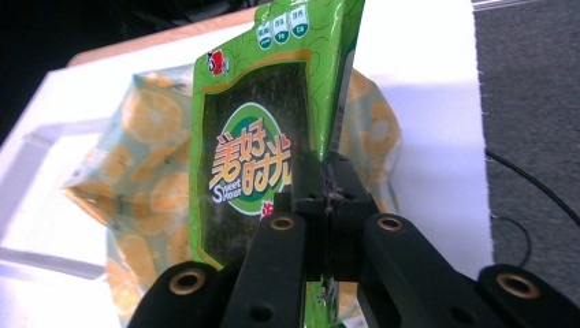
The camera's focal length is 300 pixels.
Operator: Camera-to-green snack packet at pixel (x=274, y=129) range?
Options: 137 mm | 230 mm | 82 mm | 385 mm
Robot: 137 mm
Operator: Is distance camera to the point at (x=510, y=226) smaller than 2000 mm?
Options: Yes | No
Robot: Yes
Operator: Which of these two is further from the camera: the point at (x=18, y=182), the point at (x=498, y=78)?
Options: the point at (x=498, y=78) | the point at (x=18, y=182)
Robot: the point at (x=498, y=78)
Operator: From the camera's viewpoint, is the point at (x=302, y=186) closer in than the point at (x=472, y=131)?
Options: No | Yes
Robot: Yes
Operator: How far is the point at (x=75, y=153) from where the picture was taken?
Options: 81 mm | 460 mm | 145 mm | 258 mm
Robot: 460 mm
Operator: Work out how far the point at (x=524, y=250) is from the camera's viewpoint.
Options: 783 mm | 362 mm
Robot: 783 mm
